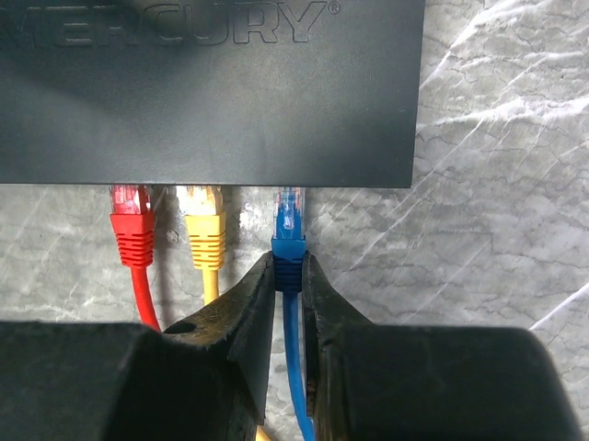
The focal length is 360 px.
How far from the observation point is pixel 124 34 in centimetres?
11.2

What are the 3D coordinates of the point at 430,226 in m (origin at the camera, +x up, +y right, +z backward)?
(-0.003, 0.052, -0.145)

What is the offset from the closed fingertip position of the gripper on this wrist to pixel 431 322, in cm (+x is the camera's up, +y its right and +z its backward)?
(-2.6, 6.1, -0.6)

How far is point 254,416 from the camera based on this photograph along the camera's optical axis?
89 millimetres

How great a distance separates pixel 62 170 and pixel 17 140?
0.057 feet

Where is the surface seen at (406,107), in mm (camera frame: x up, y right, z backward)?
(34, 32, -111)

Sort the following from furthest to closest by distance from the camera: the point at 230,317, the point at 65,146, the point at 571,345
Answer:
1. the point at 571,345
2. the point at 65,146
3. the point at 230,317

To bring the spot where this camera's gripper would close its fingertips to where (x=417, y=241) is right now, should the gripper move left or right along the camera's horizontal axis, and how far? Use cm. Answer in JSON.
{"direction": "right", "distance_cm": 5.2}

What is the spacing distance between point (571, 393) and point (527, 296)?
5.2 cm

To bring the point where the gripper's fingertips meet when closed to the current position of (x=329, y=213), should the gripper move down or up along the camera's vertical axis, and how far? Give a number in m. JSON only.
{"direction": "up", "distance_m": 0.020}

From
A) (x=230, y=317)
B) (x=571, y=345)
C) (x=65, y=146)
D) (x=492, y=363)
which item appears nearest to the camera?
(x=492, y=363)

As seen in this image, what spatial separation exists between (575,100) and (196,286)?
165 mm

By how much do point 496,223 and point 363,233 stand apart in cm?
5.2

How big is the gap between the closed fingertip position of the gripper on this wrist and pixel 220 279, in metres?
0.032

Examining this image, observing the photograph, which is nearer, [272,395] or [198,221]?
[198,221]

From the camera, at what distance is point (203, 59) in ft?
0.367

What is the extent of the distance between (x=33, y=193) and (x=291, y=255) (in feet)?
0.377

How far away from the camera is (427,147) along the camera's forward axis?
137mm

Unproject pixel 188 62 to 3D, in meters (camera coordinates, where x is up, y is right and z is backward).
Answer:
(0.049, -0.035, -0.112)

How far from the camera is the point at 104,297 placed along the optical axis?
0.164 metres

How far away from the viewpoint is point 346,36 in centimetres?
10.7

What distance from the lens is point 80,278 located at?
16.2 centimetres

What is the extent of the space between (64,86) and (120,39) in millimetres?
25

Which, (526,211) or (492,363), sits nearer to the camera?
(492,363)

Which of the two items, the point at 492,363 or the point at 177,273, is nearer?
the point at 492,363

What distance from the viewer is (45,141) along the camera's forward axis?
0.122 meters

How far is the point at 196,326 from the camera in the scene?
76 millimetres
